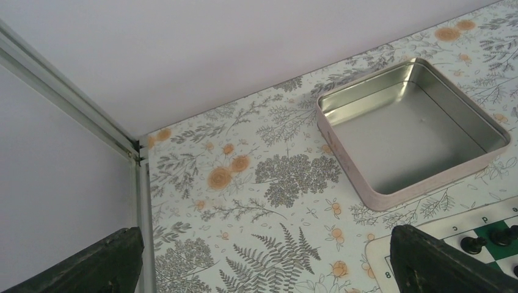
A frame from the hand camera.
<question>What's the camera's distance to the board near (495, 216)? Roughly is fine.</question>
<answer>Roughly 32 centimetres.</answer>
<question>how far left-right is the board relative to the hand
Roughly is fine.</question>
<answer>Right 28 centimetres.</answer>
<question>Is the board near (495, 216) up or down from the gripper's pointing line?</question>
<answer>Down.</answer>
